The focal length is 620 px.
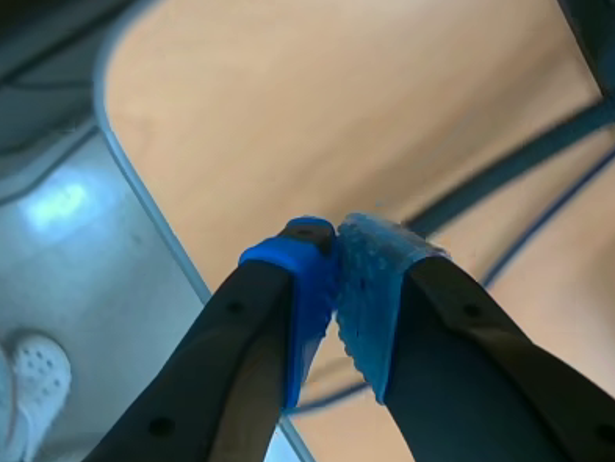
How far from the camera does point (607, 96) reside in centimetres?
29.5

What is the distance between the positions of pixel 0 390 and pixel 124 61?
1.617 ft

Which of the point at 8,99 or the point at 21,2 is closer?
the point at 21,2

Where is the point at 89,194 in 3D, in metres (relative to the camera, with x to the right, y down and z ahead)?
(-0.398, -0.066, 1.109)

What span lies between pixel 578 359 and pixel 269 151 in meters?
0.211

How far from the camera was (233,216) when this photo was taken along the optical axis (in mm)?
337

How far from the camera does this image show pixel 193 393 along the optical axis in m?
0.072

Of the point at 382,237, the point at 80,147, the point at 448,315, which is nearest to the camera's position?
the point at 448,315

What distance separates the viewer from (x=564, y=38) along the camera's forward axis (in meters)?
0.325

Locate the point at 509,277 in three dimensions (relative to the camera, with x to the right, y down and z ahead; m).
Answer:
(0.112, 0.026, 0.348)

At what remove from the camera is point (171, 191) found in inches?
13.15

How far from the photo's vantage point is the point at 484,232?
0.342 meters

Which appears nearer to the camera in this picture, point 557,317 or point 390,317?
point 390,317

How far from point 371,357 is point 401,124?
0.762ft

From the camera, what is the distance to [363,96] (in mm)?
327

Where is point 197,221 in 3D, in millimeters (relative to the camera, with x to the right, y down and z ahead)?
(-60, -5, 337)

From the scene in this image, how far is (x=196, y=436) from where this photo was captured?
66 mm

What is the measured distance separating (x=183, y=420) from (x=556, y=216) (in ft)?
1.027

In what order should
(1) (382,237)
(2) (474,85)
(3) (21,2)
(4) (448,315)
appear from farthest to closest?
(3) (21,2) → (2) (474,85) → (1) (382,237) → (4) (448,315)

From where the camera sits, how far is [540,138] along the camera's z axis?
0.303m

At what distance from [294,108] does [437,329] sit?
0.820 feet

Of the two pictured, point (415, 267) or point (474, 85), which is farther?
point (474, 85)

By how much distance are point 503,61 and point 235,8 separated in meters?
0.143
